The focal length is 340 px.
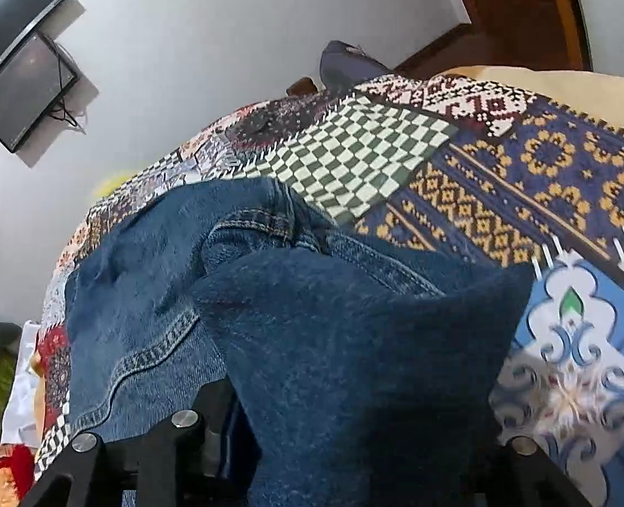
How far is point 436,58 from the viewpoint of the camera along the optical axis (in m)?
1.654

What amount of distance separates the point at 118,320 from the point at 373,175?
0.763ft

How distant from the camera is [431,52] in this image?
5.545 ft

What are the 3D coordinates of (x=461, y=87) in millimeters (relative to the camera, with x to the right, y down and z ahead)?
(149, -167, 290)

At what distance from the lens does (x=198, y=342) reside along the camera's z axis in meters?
0.143

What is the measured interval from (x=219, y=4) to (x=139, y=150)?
0.710m

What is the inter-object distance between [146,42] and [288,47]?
0.624 metres

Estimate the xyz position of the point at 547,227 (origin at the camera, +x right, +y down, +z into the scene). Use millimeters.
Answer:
(144, -18, 174)

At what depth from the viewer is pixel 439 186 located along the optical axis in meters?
0.240

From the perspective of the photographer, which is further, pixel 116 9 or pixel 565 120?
pixel 116 9

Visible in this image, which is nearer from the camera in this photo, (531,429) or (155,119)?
(531,429)

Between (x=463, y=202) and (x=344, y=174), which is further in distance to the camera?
(x=344, y=174)

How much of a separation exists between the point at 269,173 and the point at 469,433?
353mm

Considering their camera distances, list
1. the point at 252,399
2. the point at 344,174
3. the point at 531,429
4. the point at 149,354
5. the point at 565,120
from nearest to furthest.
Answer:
1. the point at 252,399
2. the point at 531,429
3. the point at 149,354
4. the point at 565,120
5. the point at 344,174

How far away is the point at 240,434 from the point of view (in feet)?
0.238

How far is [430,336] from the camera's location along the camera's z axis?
2.52 inches

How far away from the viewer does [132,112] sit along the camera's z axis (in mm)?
1171

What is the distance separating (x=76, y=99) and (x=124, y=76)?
8.60 inches

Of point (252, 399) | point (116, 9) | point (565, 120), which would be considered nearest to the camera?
point (252, 399)

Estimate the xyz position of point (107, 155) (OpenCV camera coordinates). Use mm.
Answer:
(-836, -414, 1191)

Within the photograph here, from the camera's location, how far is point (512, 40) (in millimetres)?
1409

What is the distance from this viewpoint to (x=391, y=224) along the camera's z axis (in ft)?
0.812

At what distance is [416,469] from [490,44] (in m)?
2.151
